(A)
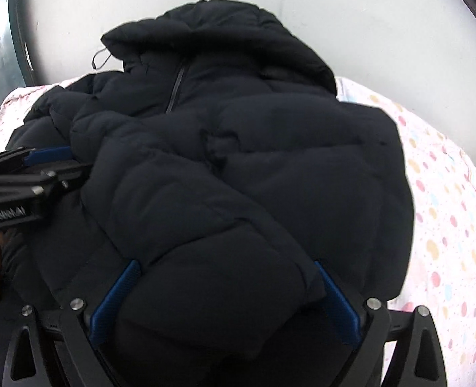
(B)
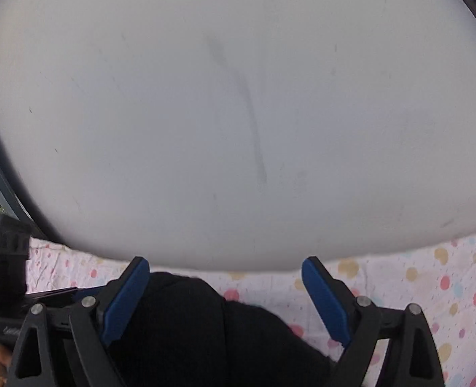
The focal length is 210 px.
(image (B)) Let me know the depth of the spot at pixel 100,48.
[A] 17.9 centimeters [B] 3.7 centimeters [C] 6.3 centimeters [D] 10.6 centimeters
A
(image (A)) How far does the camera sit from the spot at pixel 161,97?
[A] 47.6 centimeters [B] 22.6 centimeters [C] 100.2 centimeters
B
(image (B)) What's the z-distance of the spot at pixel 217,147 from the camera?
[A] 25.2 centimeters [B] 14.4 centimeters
A
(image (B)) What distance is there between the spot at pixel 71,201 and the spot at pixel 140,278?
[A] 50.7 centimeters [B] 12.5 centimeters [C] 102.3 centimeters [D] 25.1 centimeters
A
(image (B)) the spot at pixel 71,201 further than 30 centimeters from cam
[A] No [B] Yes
B
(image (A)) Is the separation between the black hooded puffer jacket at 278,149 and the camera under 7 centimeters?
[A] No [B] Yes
A
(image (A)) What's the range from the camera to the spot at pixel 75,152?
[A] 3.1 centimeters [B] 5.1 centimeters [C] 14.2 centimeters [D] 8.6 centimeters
C
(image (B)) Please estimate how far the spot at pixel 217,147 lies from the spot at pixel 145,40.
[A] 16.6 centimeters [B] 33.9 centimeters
A
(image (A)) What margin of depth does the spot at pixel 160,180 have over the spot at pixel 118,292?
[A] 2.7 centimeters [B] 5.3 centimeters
A
